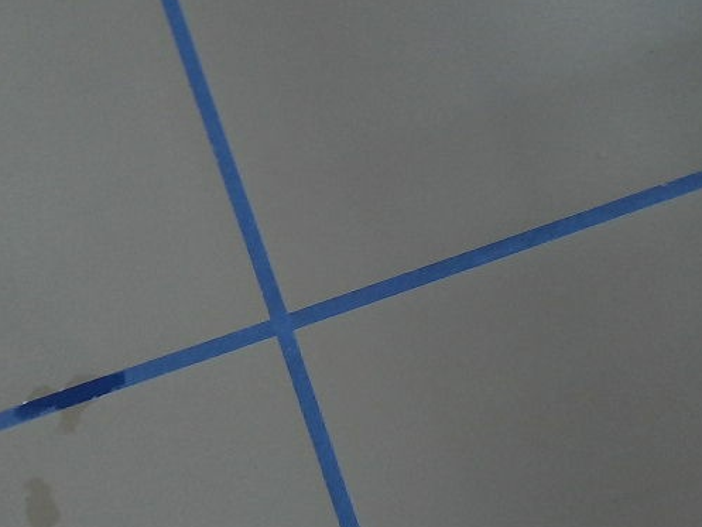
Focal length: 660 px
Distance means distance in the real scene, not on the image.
Q: How distant is pixel column 586, row 475 from pixel column 565, row 163? A rough figure will do.
A: My estimate is 0.18 m.
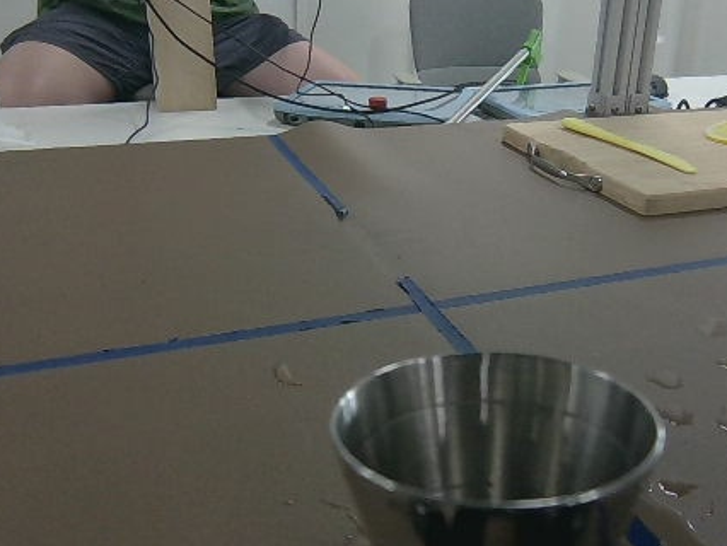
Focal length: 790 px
Q: How distant is pixel column 381, row 103 from pixel column 316, row 118? A rough figure will do.
A: My estimate is 0.10 m.
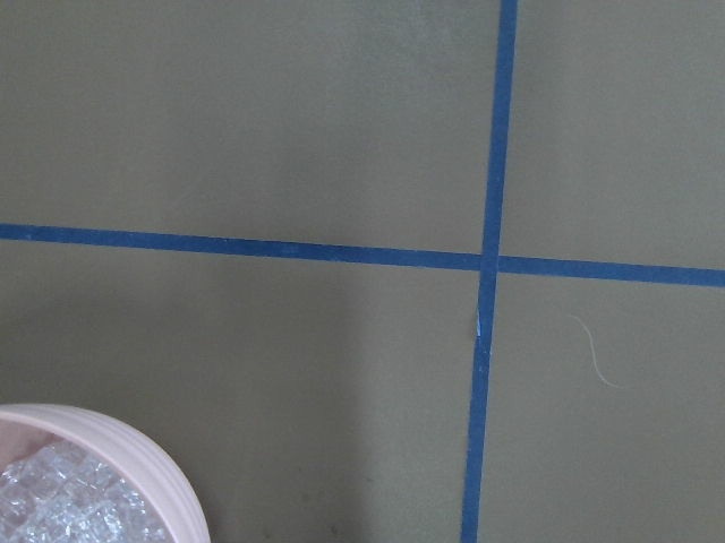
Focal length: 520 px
Q: How distant is pixel column 522, row 398 from pixel column 563, row 61? A rough figure will do.
A: My estimate is 0.20 m.
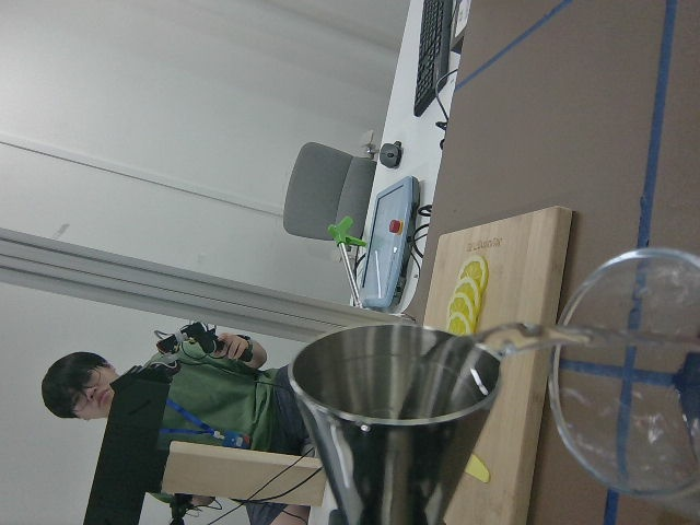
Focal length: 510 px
Q: How distant is pixel column 365, row 59 from pixel column 492, row 478? A rough figure will do.
A: My estimate is 2.55 m.
